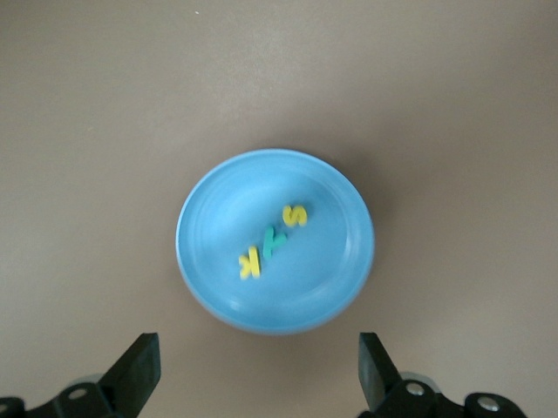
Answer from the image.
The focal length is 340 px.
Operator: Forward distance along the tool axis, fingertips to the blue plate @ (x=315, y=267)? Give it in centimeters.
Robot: ~19.8 centimeters
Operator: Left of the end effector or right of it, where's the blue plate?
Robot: Right
